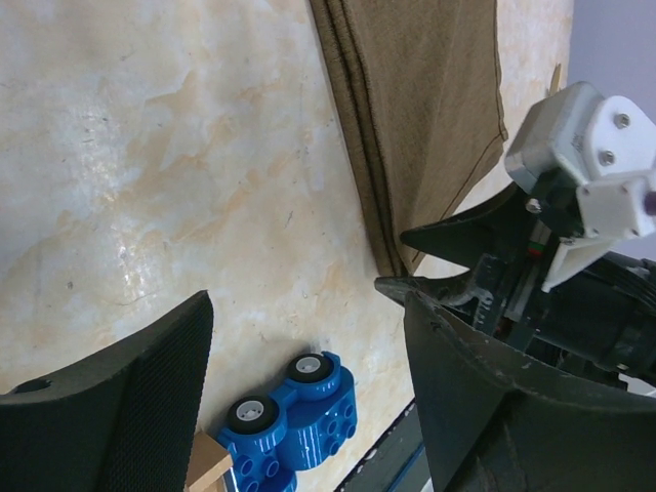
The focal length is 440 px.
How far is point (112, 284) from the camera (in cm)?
18.3
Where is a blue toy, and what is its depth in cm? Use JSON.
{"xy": [287, 429], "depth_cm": 24.2}
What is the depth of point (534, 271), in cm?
20.4
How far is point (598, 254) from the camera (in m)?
0.176
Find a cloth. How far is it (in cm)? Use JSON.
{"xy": [408, 50], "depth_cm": 31.1}
